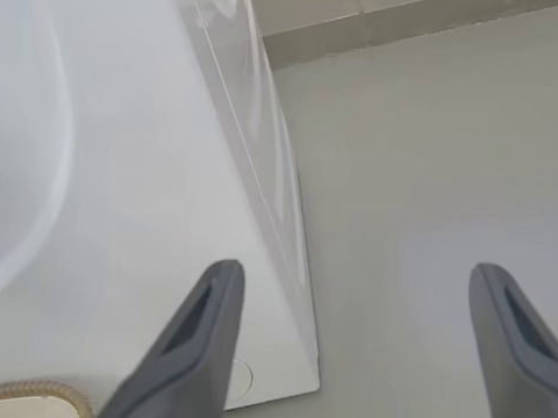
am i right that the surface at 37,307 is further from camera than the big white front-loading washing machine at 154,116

yes

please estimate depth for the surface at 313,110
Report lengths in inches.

33.6

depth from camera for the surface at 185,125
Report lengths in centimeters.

32.9

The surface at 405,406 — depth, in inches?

19.0

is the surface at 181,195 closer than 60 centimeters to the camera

yes

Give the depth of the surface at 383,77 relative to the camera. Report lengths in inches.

34.8

